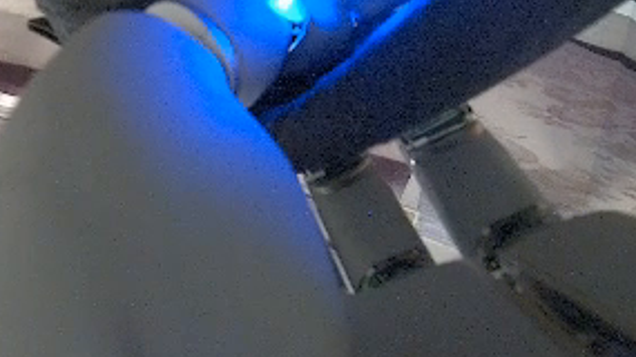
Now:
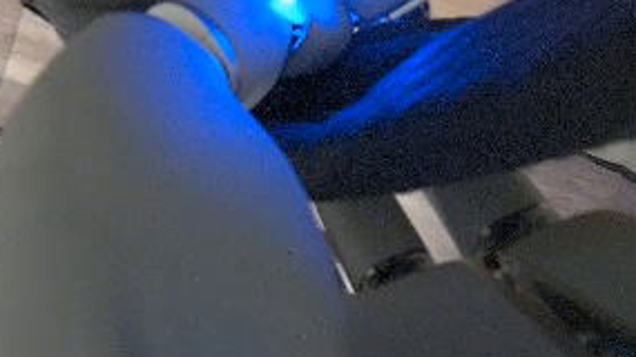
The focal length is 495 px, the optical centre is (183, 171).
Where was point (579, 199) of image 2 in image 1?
[578, 93]
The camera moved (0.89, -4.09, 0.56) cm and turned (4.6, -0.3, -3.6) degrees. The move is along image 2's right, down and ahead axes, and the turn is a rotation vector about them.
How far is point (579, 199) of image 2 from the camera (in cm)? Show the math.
In image 1: (578, 93)
Lens distortion: small, but non-square pixels can throw off triangulation
Estimated depth ~ 55.1 cm
